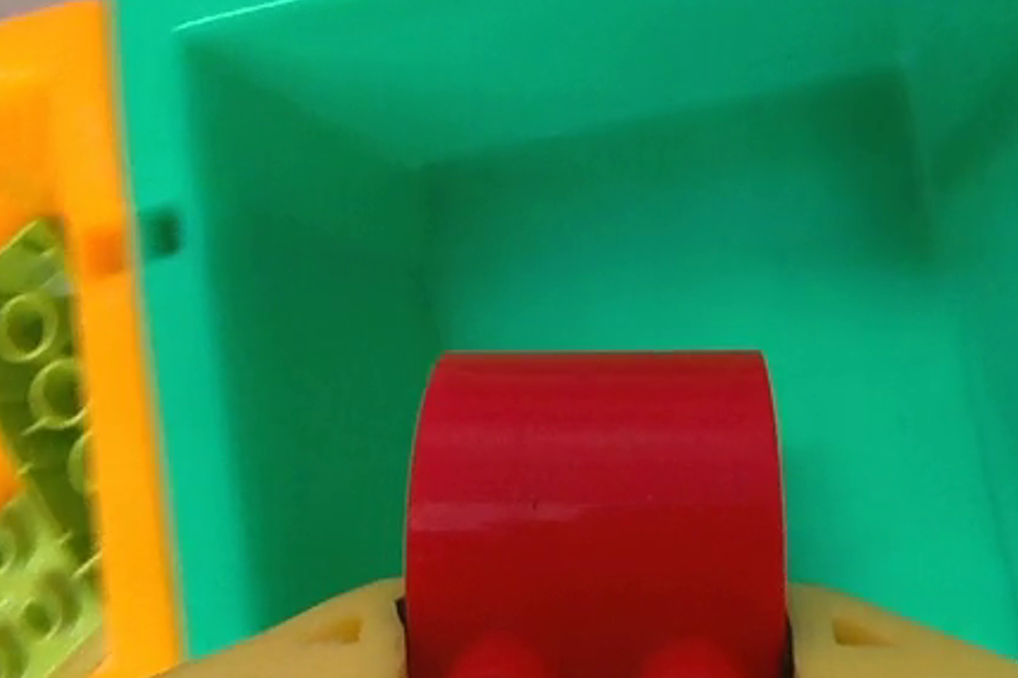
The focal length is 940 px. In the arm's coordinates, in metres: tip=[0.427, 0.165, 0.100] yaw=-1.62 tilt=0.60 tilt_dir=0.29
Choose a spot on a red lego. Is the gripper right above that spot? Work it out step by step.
Red lego: pixel (600, 581)
Where the gripper would land: (603, 637)
Offset right in the image ≈ 0.004 m
Offset up in the image ≈ 0.008 m
Image right, in the arm's axes = (cos(yaw), sin(yaw)) = (cos(-1.62), sin(-1.62)) = (-0.049, -0.999)
Image up, in the arm's axes = (-sin(yaw), cos(yaw)) = (0.999, -0.049)
Move = offset right × image right + offset up × image up = 0.004 × (-0.049, -0.999) + 0.008 × (0.999, -0.049) = (0.008, -0.004) m
Goal = tip + move = (0.427, 0.165) + (0.008, -0.004) = (0.435, 0.161) m
Length of the move = √(0.008² + (-0.004)²) = 0.009 m
Lined up (within 0.02 m)? 0.009 < 0.02, so yes
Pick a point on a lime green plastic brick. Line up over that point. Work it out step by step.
Lime green plastic brick: pixel (13, 605)
Where the gripper would land: (603, 637)
Offset right in the image ≈ -0.130 m
Offset up in the image ≈ -0.017 m, after correcting for the viewing angle (in raw pixels, the point is above the landing spot)
Image right, in the arm's axes = (cos(yaw), sin(yaw)) = (cos(-1.62), sin(-1.62)) = (-0.049, -0.999)
Image up, in the arm's axes = (-sin(yaw), cos(yaw)) = (0.999, -0.049)
Move = offset right × image right + offset up × image up = -0.130 × (-0.049, -0.999) + (-0.017) × (0.999, -0.049) = (-0.011, 0.131) m
Goal = tip + move = (0.427, 0.165) + (-0.011, 0.131) = (0.416, 0.296) m
Length of the move = √((-0.011)² + 0.131²) = 0.131 m
Lined up to begin with (within 0.02 m)? 0.131 ≥ 0.02, so no
